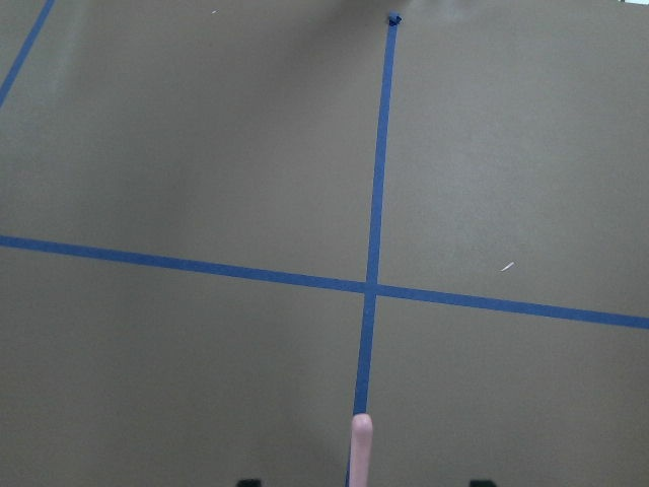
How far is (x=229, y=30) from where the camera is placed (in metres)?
0.525

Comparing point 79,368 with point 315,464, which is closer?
point 315,464

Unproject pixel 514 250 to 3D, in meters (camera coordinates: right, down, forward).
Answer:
(0.171, 0.007, 0.425)

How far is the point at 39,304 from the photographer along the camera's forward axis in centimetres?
39.5

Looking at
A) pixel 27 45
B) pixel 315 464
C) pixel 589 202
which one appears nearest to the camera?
pixel 315 464

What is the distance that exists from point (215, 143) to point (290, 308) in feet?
0.608

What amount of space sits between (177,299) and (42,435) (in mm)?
140

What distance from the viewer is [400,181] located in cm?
45.1

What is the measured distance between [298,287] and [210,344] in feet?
0.284

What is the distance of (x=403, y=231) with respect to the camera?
1.409 ft

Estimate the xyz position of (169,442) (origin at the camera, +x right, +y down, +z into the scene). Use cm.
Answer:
(-11.8, 15.2, 35.5)

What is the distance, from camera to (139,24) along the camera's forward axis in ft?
1.725

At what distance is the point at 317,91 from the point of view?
0.492 metres

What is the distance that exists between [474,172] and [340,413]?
10.14 inches

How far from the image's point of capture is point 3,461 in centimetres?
34.7

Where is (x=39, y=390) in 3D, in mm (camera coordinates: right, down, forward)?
(-226, 117, 368)

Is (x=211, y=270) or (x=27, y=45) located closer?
(x=211, y=270)

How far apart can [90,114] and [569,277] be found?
1.593 ft

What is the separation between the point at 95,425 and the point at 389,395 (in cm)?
22.8

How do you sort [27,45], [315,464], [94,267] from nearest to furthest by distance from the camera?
1. [315,464]
2. [94,267]
3. [27,45]

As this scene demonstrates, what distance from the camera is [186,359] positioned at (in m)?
0.380

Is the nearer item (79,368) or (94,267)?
(79,368)

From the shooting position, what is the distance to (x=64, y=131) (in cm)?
46.6
